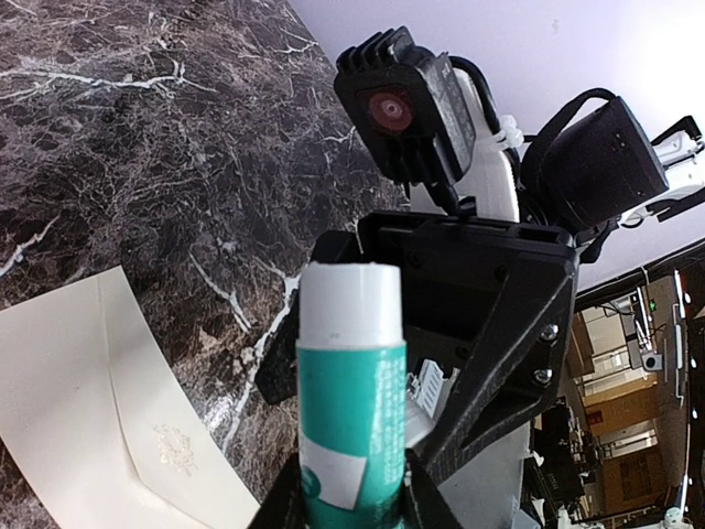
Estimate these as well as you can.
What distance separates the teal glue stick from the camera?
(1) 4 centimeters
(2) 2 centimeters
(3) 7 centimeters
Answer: 3
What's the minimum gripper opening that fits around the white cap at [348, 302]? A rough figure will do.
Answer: 2 centimeters
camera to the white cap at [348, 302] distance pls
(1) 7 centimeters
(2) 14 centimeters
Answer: 1
